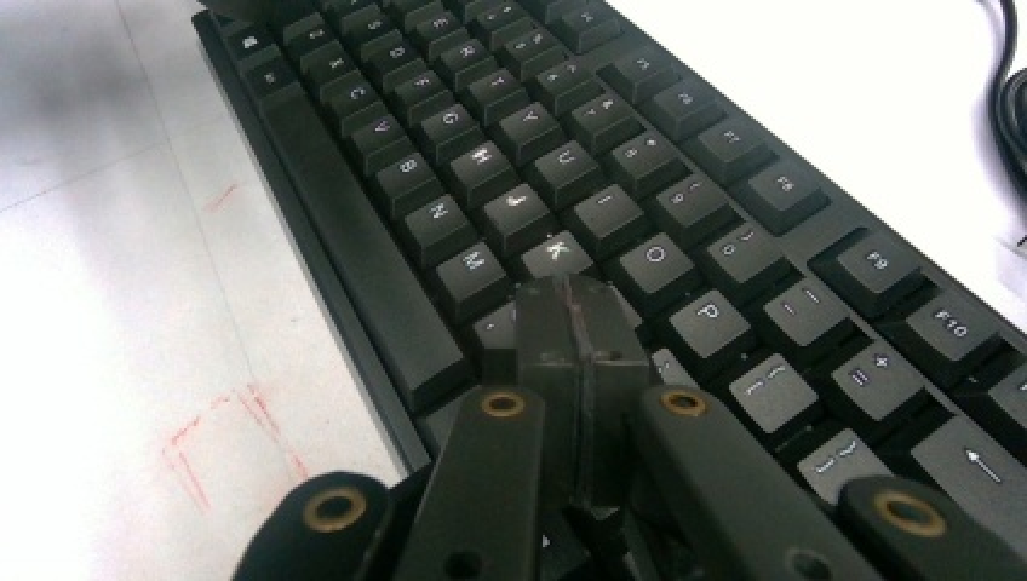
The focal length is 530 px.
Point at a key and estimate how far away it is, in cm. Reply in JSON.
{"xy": [708, 332], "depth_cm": 11.6}
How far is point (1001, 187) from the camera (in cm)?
15.5
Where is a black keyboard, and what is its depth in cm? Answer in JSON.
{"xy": [497, 148], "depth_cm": 14.8}
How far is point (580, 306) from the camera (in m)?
0.09
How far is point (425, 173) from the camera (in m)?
0.15
